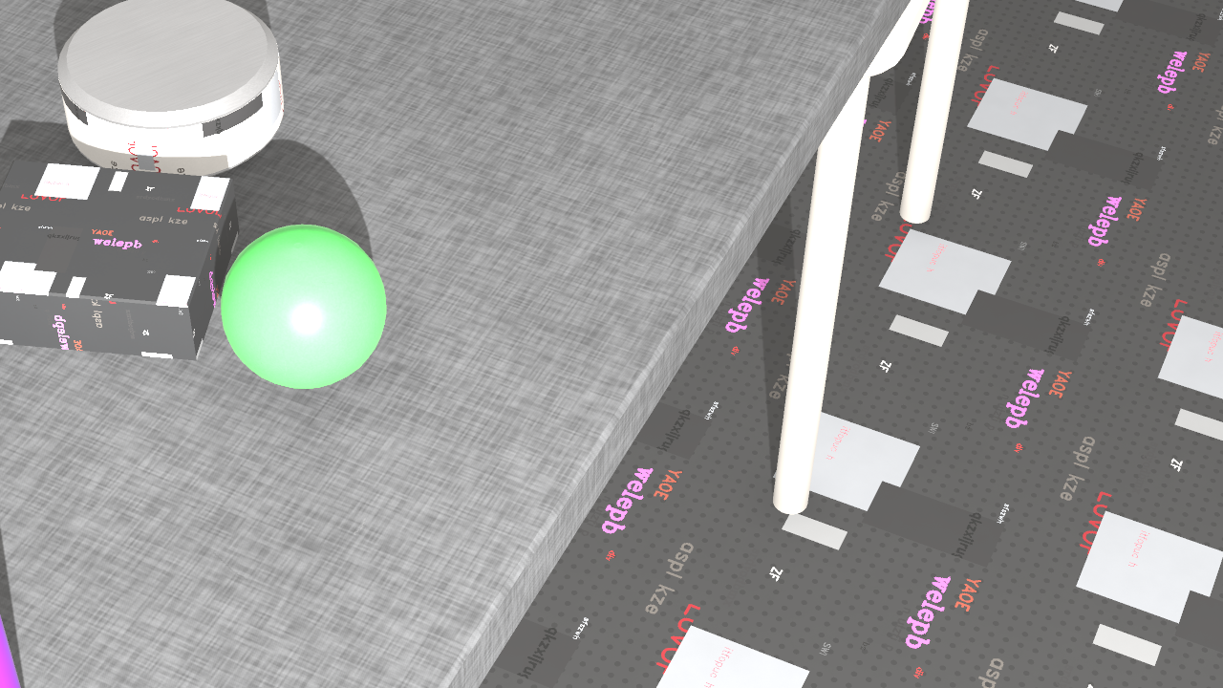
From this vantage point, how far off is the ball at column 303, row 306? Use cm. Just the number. 69.5
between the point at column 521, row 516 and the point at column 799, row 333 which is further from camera point at column 799, row 333
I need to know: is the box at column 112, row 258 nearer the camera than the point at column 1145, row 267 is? yes
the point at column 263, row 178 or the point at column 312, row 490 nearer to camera point at column 312, row 490
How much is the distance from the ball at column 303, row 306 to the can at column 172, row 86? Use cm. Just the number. 14.8
